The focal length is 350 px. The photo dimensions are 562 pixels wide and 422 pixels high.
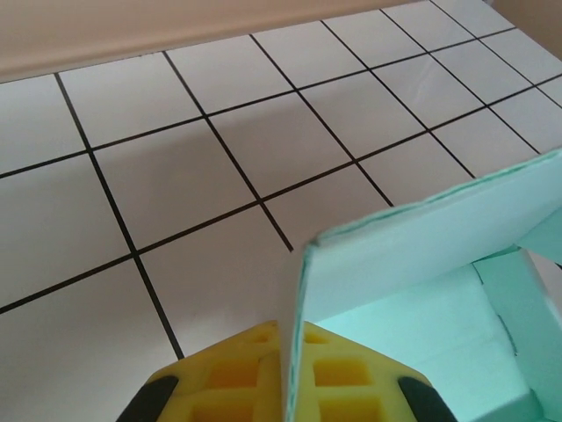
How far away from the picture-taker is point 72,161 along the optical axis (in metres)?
0.27

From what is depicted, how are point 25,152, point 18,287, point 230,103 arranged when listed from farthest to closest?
point 230,103, point 25,152, point 18,287

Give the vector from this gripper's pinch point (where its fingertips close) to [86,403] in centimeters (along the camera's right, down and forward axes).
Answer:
(-10.8, 7.1, 9.6)

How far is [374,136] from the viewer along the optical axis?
336mm

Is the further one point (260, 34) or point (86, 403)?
point (260, 34)

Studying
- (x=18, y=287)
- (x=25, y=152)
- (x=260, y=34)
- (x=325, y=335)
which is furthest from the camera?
(x=260, y=34)

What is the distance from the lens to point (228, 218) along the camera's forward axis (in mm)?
264

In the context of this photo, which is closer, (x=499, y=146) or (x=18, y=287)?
(x=18, y=287)

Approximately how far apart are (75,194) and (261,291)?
153mm

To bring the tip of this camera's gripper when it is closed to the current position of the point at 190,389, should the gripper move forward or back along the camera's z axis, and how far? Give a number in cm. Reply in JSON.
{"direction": "back", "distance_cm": 3.4}

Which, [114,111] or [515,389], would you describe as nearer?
[515,389]

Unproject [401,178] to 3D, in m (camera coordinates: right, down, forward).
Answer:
(0.111, -0.031, 0.314)

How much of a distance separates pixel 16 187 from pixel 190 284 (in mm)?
146

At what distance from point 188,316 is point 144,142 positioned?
0.491 feet

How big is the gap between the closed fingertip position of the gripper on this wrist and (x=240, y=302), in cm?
14.4

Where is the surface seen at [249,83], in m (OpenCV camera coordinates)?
(-0.029, -0.129, 0.345)

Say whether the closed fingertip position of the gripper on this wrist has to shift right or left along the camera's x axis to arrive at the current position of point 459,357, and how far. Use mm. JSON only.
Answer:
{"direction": "right", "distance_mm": 120}

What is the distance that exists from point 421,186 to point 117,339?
0.880 ft

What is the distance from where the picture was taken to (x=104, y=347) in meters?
0.20

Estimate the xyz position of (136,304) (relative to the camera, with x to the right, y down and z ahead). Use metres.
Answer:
(-0.091, 0.058, 0.221)

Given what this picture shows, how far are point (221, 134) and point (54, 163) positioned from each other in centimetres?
13.3

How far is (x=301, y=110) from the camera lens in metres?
0.34

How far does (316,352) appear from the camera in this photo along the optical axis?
0.07 meters

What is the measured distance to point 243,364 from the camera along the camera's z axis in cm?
7.1

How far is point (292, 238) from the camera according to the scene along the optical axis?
26.4cm

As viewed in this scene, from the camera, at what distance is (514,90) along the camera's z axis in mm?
418

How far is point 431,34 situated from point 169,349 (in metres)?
0.48
